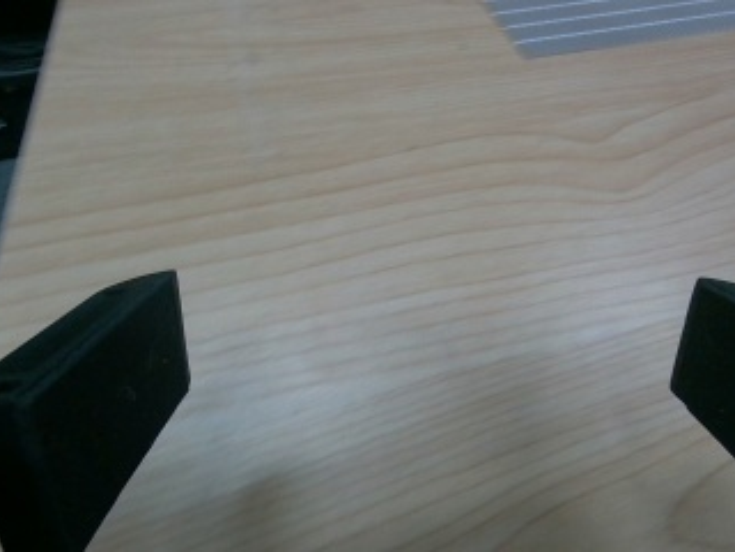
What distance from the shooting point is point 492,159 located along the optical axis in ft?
0.569

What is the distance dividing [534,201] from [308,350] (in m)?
0.088

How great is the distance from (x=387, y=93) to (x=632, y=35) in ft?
0.380

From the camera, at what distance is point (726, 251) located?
0.147 metres

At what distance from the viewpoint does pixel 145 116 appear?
0.194 meters

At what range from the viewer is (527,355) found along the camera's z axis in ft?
0.430

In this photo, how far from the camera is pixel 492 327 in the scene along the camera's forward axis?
13.6 cm

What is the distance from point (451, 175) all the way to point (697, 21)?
0.154 m

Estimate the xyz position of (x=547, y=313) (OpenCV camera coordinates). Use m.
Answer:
(0.051, 0.011, 0.138)

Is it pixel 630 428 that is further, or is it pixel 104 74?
pixel 104 74

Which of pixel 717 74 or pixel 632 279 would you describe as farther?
pixel 717 74

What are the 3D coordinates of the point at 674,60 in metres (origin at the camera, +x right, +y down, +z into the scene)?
(0.129, -0.090, 0.204)

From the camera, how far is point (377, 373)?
0.130 meters

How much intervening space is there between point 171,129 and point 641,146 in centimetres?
17.3

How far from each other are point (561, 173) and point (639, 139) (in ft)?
0.119

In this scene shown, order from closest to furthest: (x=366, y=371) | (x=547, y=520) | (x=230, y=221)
(x=547, y=520), (x=366, y=371), (x=230, y=221)

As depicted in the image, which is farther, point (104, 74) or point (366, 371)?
point (104, 74)

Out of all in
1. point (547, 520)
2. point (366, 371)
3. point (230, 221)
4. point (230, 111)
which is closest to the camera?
point (547, 520)

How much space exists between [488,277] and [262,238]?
7.0cm

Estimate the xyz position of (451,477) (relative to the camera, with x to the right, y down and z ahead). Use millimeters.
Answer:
(20, 47, 115)

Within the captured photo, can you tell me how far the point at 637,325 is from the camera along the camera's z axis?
0.134 metres

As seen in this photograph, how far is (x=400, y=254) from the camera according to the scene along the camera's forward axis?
15.2 cm

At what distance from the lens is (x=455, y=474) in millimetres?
115
